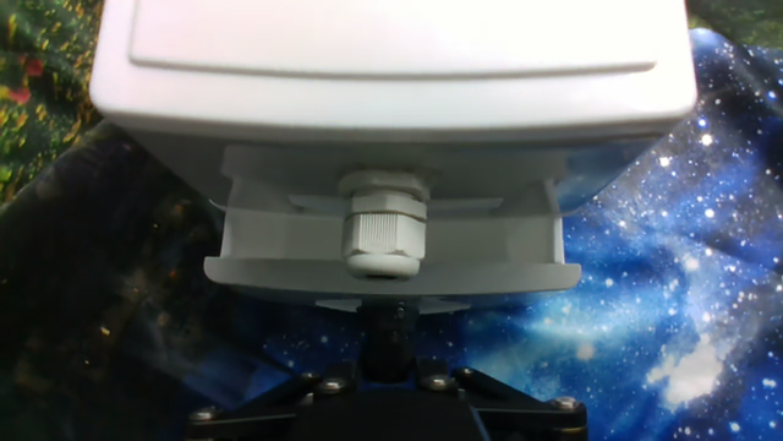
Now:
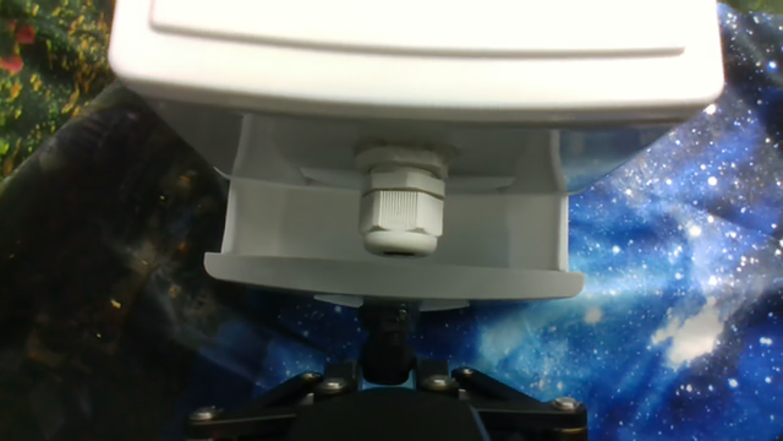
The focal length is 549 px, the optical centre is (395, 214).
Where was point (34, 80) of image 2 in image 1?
[40, 110]
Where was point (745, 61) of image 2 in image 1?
[744, 91]
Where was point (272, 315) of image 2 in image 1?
[257, 345]
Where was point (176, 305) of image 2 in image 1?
[164, 333]
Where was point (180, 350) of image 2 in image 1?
[165, 379]
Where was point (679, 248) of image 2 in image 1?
[675, 281]
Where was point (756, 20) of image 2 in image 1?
[751, 53]
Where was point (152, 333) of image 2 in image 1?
[138, 361]
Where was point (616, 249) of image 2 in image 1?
[609, 281]
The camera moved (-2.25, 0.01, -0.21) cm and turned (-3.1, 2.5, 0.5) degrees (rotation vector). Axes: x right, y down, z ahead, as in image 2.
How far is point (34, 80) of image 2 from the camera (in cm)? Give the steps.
Match in image 1: (40, 110)
Lens distortion: small
Without the rotation = (40, 110) rotated by (3.1, -2.5, -0.5) degrees = (-1, 79)
Shift in x = -1 - 34 = -35 px
Pixels from centre = -1 - 395 = -396 px
Depth = (focal length * move right - pixels from centre * move ahead) / shift = (549 * (-2.25) - (-396) * (-0.21)) / (-35) = (-1235.25 - 83.16) / (-35) = -1318.41 / (-35) = 37.7 cm
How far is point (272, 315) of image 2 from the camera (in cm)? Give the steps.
Match in image 1: (257, 345)
Lens distortion: small
Without the rotation = (257, 345) rotated by (3.1, -2.5, -0.5) degrees = (234, 317)
Shift in x = 234 - 272 = -38 px
Pixels from centre = 234 - 395 = -161 px
Depth = (focal length * move right - pixels from centre * move ahead) / shift = (549 * (-2.25) - (-161) * (-0.21)) / (-38) = (-1235.25 - 33.81) / (-38) = -1269.06 / (-38) = 33.4 cm
